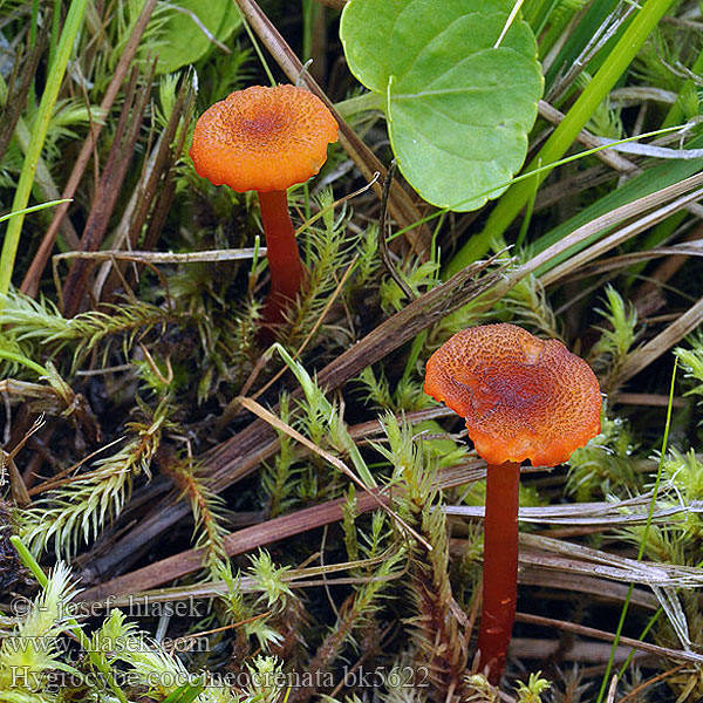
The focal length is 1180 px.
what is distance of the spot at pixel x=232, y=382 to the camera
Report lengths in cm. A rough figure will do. 13 centimeters, roughly.
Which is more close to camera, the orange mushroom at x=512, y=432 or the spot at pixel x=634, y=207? The orange mushroom at x=512, y=432, I think.
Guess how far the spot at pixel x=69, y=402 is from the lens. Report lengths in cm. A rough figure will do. Maybe 12 centimeters.
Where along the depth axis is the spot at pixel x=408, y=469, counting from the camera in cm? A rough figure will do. 11 centimeters, roughly.
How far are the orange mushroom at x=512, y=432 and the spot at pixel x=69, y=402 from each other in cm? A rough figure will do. Around 5 centimeters.
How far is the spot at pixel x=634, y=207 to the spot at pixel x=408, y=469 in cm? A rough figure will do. Close to 4 centimeters.
